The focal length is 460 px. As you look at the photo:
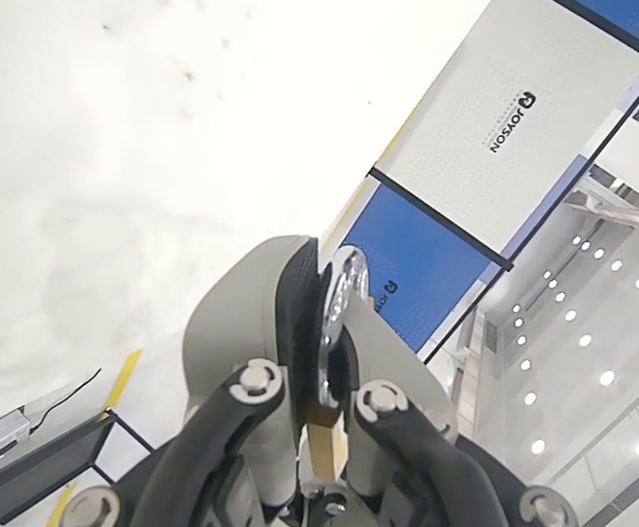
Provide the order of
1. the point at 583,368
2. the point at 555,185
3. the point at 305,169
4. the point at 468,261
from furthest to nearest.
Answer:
the point at 583,368
the point at 468,261
the point at 555,185
the point at 305,169

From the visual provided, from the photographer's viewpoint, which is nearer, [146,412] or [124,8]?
[124,8]

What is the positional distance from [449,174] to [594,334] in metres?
9.09

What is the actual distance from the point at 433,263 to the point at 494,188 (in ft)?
2.06

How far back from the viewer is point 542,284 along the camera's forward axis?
36.532 ft

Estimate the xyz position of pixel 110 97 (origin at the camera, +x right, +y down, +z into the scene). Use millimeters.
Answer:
(-87, -68, 193)

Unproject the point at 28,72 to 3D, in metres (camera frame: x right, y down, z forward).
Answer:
(-0.099, -0.065, 0.158)

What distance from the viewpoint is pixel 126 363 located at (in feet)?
7.13

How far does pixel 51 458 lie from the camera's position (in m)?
1.98

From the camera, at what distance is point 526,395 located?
34.757ft

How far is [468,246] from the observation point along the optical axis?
308.4cm

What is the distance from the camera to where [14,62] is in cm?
15.2

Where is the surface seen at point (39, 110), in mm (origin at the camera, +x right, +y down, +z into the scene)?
(-103, -56, 171)

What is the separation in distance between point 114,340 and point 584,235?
12045 millimetres

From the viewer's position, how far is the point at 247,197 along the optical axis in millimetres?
374

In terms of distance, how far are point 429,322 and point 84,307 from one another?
3.17m

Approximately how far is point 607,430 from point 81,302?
10.99 meters

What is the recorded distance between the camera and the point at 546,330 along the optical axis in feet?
36.28

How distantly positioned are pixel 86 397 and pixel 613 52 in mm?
3304

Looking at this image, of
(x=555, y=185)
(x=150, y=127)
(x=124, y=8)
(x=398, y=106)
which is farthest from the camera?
(x=555, y=185)

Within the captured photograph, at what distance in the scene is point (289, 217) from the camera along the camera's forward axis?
0.49 meters

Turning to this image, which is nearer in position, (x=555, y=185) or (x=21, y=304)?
(x=21, y=304)

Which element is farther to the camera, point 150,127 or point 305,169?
point 305,169
